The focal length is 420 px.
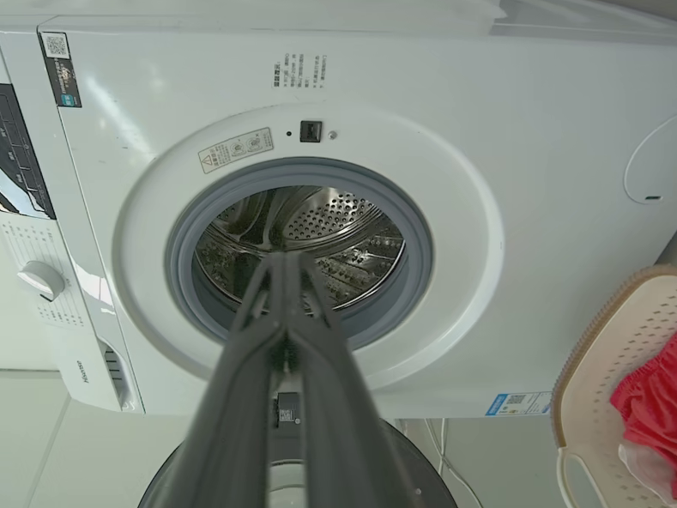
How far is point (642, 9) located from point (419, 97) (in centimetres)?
47.0

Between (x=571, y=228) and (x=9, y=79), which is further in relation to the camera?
(x=571, y=228)

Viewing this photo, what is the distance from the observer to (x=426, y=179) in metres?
0.486

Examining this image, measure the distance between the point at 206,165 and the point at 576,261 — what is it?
46.4cm

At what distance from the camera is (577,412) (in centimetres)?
59.3

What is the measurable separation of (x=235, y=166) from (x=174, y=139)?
72 mm

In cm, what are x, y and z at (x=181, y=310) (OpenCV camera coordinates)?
(-21.9, 7.9, 57.1)

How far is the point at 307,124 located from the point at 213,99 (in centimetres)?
9.7

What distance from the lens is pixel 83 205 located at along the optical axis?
1.425ft

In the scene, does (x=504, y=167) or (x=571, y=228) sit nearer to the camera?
(x=504, y=167)

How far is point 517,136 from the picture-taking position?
1.466 ft

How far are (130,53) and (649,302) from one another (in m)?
0.579

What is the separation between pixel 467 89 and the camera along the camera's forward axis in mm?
409

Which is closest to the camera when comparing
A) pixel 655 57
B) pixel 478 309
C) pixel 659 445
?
pixel 655 57

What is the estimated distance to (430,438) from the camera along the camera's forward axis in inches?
56.53

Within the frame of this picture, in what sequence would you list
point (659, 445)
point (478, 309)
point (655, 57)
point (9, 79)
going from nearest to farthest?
point (9, 79) < point (655, 57) < point (659, 445) < point (478, 309)

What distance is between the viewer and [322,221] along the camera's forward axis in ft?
2.925

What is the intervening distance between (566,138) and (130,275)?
0.518 meters

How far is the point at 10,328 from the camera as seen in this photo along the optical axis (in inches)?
47.15

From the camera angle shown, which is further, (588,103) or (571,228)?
(571,228)

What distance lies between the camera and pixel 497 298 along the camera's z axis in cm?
59.0

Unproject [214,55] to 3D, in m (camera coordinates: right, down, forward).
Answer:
(-0.109, -0.174, 0.355)

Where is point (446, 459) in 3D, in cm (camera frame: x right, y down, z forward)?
(31.6, 61.2, 132.9)
